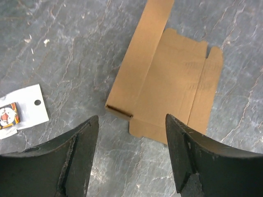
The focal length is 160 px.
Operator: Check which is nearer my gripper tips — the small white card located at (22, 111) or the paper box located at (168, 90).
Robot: paper box
